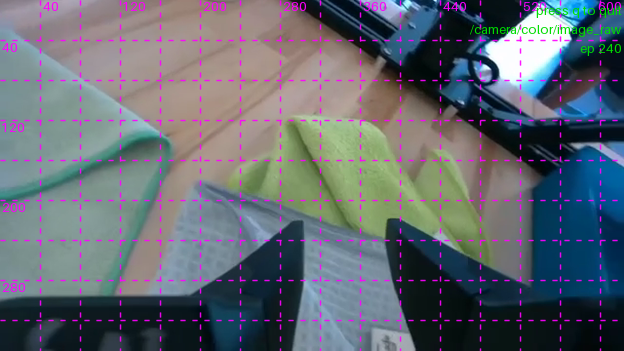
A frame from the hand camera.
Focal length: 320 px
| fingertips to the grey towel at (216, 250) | 10 cm. |
